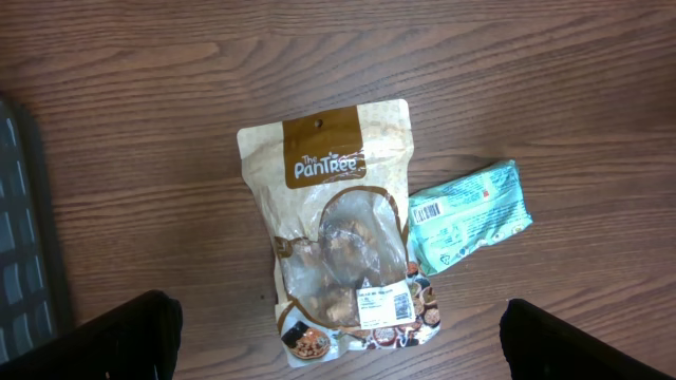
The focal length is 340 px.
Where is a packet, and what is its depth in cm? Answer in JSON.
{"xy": [324, 159], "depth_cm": 29.0}
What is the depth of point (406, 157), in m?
0.302
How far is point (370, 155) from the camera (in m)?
0.293
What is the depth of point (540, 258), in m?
0.357
